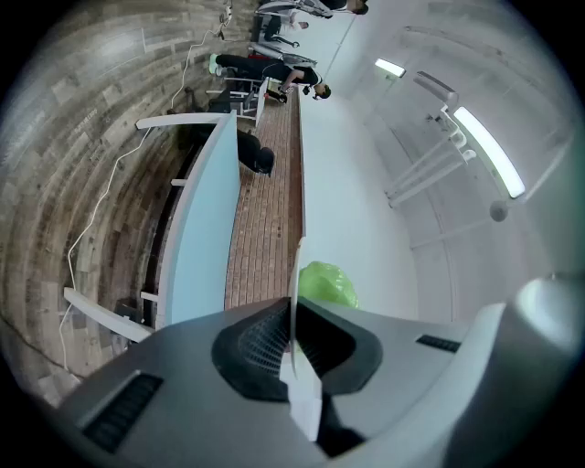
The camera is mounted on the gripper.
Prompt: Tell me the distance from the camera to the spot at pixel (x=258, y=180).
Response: 1.42 m

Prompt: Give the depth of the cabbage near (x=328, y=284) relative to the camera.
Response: 0.12 m

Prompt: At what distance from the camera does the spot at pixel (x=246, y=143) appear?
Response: 0.95 m

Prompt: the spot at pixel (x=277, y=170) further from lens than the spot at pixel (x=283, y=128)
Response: No

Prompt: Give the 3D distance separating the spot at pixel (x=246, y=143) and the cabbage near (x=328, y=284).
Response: 1.19 m

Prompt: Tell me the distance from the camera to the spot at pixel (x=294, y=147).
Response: 1.77 m

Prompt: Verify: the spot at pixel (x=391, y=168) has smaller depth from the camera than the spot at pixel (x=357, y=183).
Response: No

